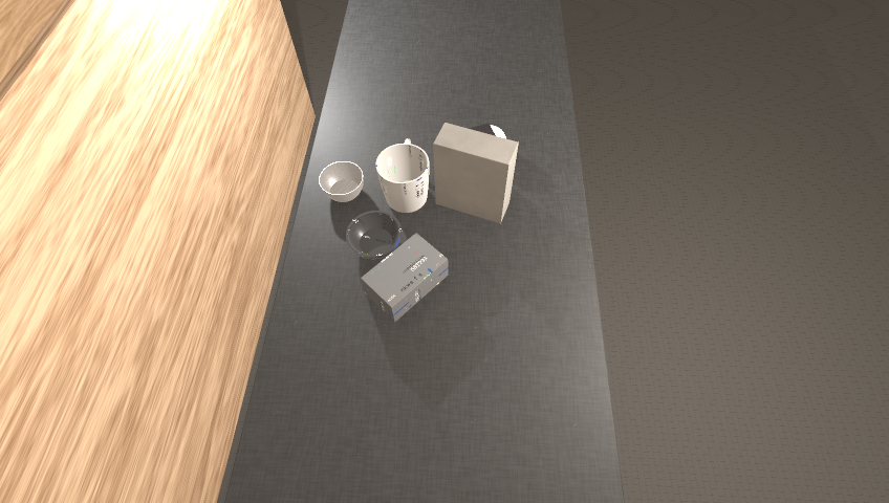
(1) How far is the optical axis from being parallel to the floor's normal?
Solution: 32 deg.
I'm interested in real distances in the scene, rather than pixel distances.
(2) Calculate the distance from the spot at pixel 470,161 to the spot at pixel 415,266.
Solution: 199 millimetres.
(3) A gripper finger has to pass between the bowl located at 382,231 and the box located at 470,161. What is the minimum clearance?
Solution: 93 millimetres.
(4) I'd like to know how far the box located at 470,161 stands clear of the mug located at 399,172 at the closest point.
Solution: 13 millimetres.
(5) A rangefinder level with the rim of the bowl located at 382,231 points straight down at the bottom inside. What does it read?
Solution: 29 millimetres.
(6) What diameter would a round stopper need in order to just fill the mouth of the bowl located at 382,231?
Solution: 93 millimetres.
